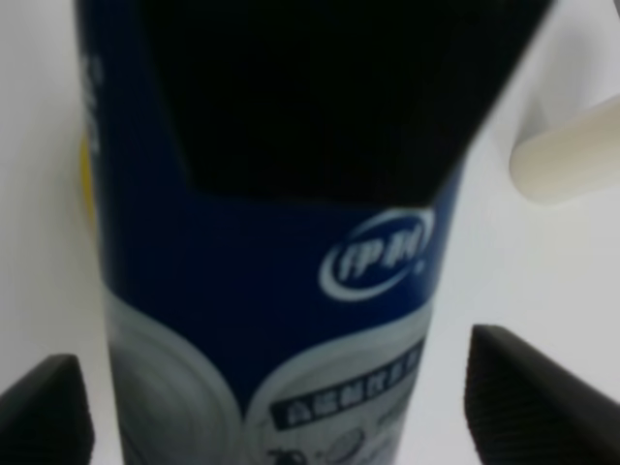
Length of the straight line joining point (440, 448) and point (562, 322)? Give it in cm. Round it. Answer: about 12 centimeters
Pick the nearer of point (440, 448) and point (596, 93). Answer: point (440, 448)
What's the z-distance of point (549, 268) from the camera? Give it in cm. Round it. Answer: about 40 centimeters
